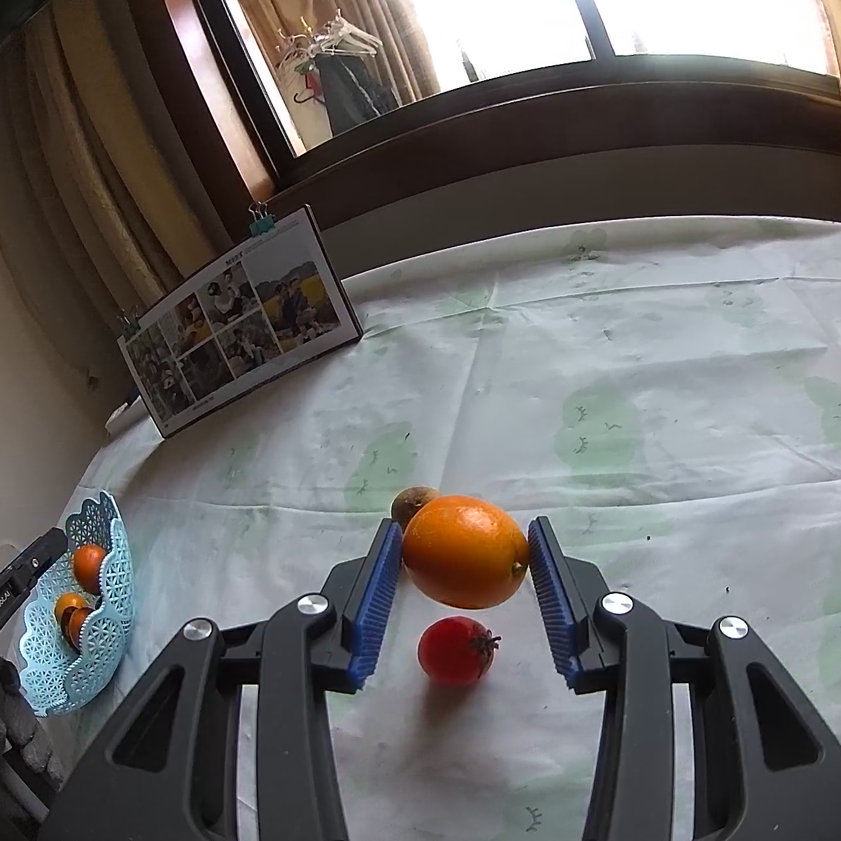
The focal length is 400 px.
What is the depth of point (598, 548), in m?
0.154
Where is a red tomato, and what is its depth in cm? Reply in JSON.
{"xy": [456, 651], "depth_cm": 12.4}
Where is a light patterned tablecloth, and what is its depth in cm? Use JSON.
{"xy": [663, 402], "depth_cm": 19.6}
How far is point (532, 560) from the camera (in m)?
0.111
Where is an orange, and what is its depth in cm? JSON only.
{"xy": [466, 550], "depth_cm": 10.9}
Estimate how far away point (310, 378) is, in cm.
34.5
